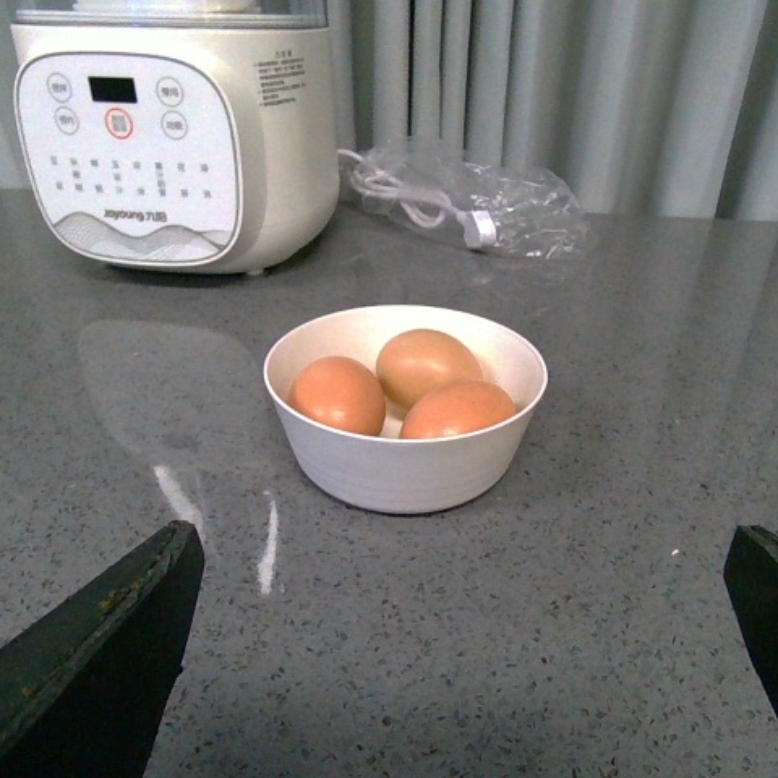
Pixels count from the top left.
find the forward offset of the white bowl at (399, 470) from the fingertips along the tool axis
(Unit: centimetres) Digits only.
11
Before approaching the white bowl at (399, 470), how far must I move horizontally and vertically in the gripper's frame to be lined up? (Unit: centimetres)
left: 1, down: 7
